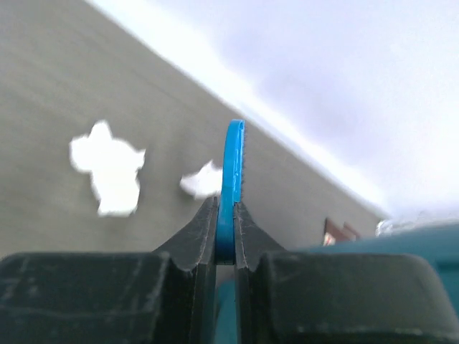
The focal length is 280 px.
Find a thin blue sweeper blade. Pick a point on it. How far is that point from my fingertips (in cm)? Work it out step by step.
Where the fingertips would meet: pixel (225, 205), depth ≈ 14.9 cm
Thin blue sweeper blade: pixel (231, 165), depth ≈ 15.4 cm
Ahead = object depth − fingertip depth = 15.4 − 14.9 = 0.5 cm
Right of the fingertips ≈ 0.3 cm
Down from the fingertips ≈ -2.2 cm
Distance = √(ahead² + right² + down²) = √(0.5² + 0.3² + (-2.2)²) = 2.3 cm
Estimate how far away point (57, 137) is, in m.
0.277
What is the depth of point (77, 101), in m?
0.298
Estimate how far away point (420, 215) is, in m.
0.596
